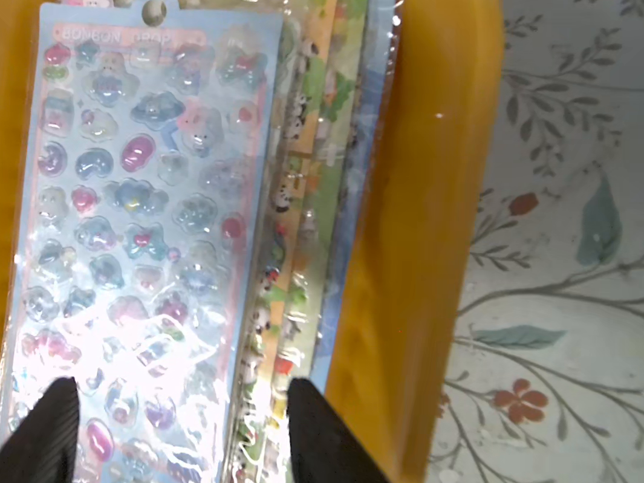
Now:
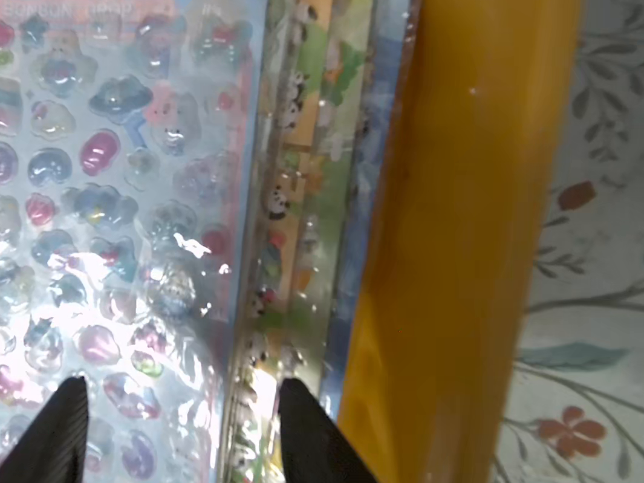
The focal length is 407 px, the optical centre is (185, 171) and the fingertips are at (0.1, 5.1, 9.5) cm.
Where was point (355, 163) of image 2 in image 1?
[346, 169]
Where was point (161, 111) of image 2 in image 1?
[191, 121]
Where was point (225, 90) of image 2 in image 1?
[245, 107]
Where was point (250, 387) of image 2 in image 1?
[256, 351]
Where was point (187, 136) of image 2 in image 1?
[212, 142]
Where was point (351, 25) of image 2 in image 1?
[345, 60]
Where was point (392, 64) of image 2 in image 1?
[376, 91]
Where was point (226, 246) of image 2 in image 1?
[241, 231]
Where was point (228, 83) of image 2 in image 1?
[247, 101]
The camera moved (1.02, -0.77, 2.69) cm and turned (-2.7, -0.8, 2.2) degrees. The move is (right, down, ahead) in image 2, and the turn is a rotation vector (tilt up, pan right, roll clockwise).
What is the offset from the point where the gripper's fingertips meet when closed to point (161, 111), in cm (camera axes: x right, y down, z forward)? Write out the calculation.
In image 1: (191, 121)
Lens distortion: small
With the camera's turn undone = (191, 121) rotated by (2.7, 0.8, -2.2) degrees = (194, 101)
Disparity in x = 194 - 161 = 33 px
Pixels from centre = 194 - 185 = 9 px
Depth = (focal length × move right - pixels from centre × move ahead) / disparity = (407 × 1.02 - 9 × 2.69) / 33 = (415.14 - 24.21) / 33 = 390.93 / 33 = 11.8 cm
Right of the camera = (x - centre x) × depth / focal length = (161 - 185) × 11.8 / 407 = -0.7 cm
Down from the camera = (y - centre y) × depth / focal length = (111 - 171) × 11.8 / 407 = -1.7 cm
Offset = (right, down, depth) - fingertips = (-0.7, -1.7, 11.8) - (0.1, 5.1, 9.5) = (-0.8, -6.8, 2.3) cm
Is that point where the fingertips would close? no
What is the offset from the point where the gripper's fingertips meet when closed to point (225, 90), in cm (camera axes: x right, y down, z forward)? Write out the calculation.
In image 1: (245, 107)
Lens distortion: small
With the camera's turn undone = (245, 107) rotated by (2.7, 0.8, -2.2) degrees = (248, 85)
Disparity in x = 248 - 225 = 23 px
Pixels from centre = 248 - 185 = 63 px
Depth = (focal length × move right - pixels from centre × move ahead) / disparity = (407 × 1.02 - 63 × 2.69) / 23 = (415.14 - 169.47) / 23 = 245.67 / 23 = 10.7 cm
Right of the camera = (x - centre x) × depth / focal length = (225 - 185) × 10.7 / 407 = 1.1 cm
Down from the camera = (y - centre y) × depth / focal length = (90 - 171) × 10.7 / 407 = -2.1 cm
Offset = (right, down, depth) - fingertips = (1.1, -2.1, 10.7) - (0.1, 5.1, 9.5) = (1.0, -7.2, 1.2) cm
Is that point where the fingertips would close? no
